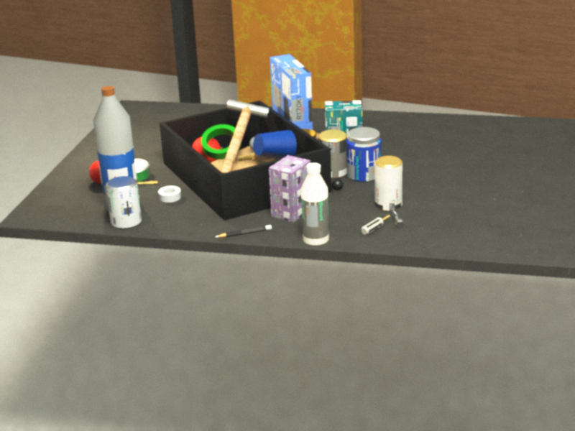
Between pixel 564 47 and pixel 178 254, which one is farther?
pixel 564 47

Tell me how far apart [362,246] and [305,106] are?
1.901 feet

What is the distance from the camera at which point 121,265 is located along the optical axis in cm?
417.3

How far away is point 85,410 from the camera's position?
3343 millimetres

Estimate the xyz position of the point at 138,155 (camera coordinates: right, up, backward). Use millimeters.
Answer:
(-415, 167, -2914)

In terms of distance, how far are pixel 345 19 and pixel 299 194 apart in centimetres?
213.4

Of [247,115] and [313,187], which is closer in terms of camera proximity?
[313,187]

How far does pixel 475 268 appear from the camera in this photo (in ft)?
7.639

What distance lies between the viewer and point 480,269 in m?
2.327

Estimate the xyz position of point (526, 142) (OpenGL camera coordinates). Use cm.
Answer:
(65.8, 20.1, -288.5)

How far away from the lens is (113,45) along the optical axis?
6.261 m

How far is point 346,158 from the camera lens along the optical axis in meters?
2.709

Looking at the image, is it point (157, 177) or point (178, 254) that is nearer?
point (157, 177)

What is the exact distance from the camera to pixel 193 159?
2.627m

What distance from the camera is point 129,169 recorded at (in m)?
2.565

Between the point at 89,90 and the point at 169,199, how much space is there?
353.0 centimetres

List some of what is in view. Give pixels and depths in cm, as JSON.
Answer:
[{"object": "pencil", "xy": [246, 231], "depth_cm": 246.8}]

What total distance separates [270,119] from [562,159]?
78.8 centimetres
